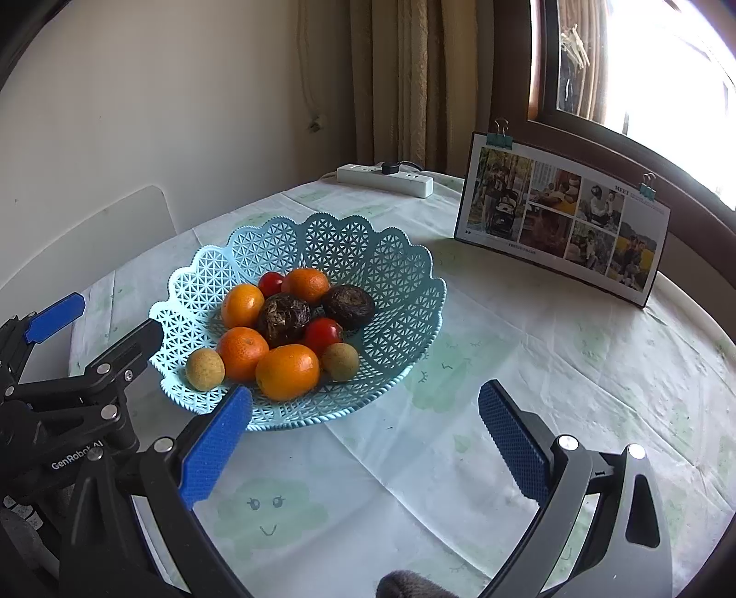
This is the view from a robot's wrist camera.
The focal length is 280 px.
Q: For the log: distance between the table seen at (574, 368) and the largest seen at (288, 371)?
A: about 22.6 centimeters
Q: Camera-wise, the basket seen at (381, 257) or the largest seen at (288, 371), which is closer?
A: the largest
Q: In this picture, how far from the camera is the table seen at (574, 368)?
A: about 18.8 centimeters
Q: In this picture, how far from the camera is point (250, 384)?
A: about 17.5 centimeters
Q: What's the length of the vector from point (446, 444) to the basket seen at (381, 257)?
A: about 16.3 centimeters
